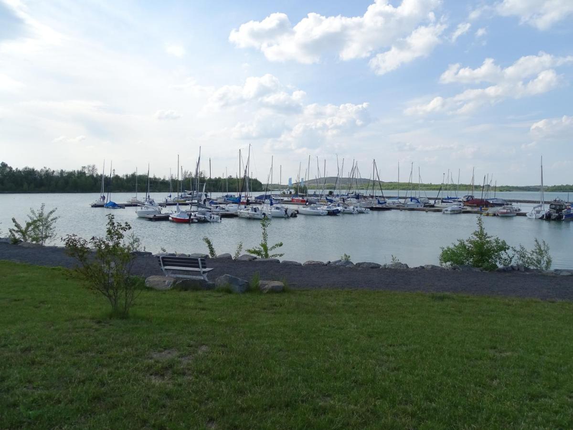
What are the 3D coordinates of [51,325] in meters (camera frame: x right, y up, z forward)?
(-3.18, -1.49, 5.77)

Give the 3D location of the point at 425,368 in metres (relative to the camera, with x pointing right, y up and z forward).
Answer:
(1.51, -1.66, 4.64)

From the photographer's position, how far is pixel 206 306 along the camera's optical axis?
741 cm

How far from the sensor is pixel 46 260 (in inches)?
523

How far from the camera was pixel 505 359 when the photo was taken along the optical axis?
500 centimetres

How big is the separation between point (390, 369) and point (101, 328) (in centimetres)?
373

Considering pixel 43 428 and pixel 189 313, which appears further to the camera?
pixel 189 313

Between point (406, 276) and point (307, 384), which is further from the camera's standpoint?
point (406, 276)

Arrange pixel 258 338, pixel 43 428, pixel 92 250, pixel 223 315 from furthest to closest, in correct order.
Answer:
pixel 92 250 → pixel 223 315 → pixel 258 338 → pixel 43 428

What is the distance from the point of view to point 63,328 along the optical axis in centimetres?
560

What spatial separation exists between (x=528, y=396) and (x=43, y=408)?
430 cm

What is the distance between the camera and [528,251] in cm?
2917

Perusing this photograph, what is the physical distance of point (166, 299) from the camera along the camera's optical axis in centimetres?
799

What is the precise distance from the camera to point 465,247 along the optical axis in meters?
15.0

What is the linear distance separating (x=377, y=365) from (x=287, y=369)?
1022 mm

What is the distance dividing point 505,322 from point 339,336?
3.06m

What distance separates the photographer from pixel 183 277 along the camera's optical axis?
31.9 feet

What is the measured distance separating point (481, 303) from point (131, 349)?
682 centimetres

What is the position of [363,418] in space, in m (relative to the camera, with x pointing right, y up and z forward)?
(0.64, -1.68, 3.54)

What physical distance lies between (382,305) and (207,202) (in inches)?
2489

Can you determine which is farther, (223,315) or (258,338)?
(223,315)

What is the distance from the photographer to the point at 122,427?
3295 mm

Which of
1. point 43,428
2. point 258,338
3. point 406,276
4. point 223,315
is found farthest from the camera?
point 406,276
